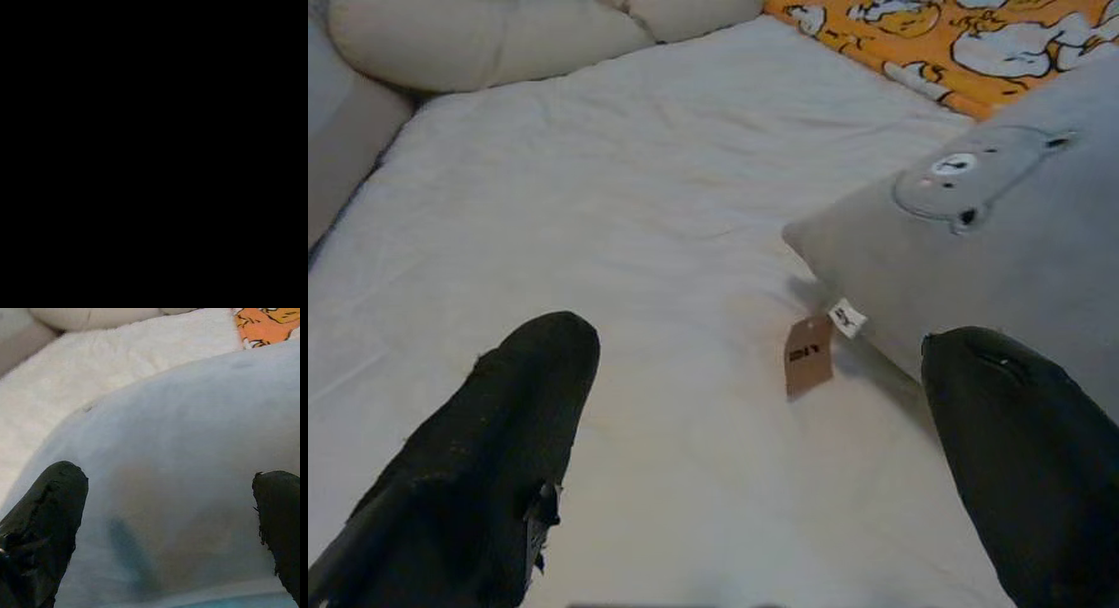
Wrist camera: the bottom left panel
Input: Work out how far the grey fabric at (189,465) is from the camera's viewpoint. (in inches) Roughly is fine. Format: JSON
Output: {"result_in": 5}
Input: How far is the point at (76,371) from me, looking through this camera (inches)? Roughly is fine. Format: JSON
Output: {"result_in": 27}
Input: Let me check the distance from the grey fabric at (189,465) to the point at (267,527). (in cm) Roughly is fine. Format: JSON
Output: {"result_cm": 5}
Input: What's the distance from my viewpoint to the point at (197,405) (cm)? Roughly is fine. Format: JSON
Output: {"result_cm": 15}
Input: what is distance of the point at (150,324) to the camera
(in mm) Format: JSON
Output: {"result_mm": 841}
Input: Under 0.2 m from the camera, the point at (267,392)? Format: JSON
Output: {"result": true}
